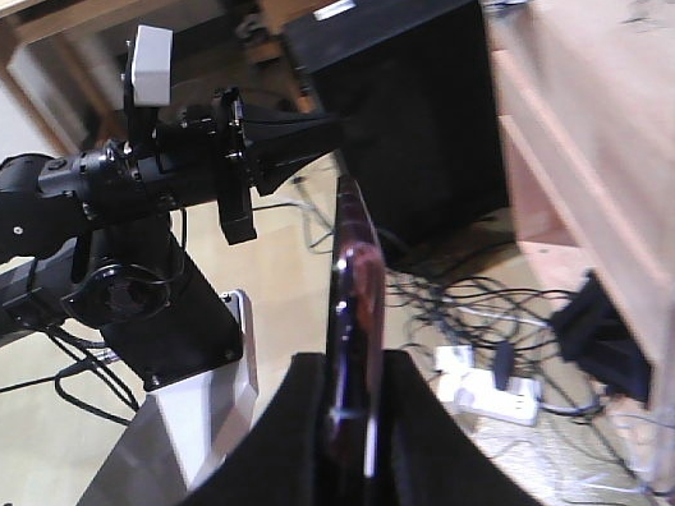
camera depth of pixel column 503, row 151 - 1.50m
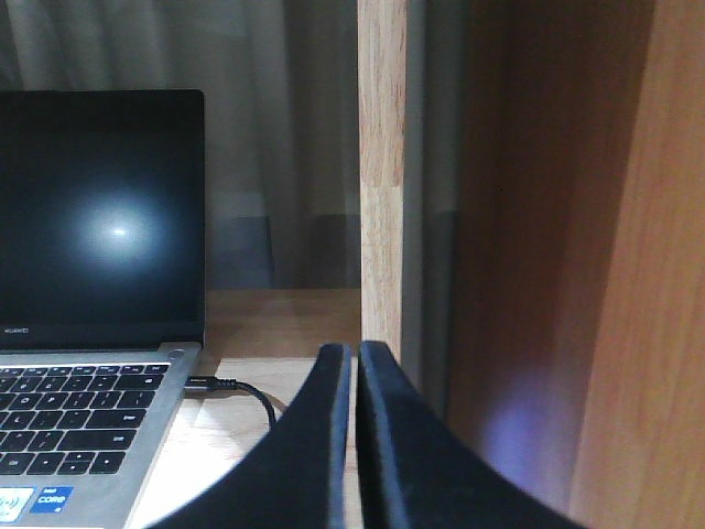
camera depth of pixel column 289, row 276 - 0.67m
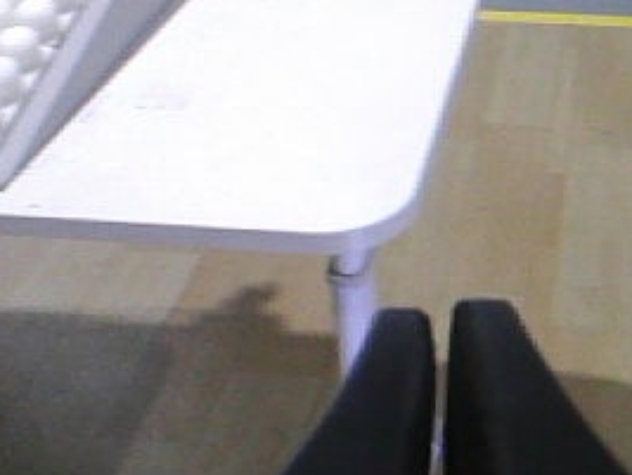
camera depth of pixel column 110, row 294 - 1.71m
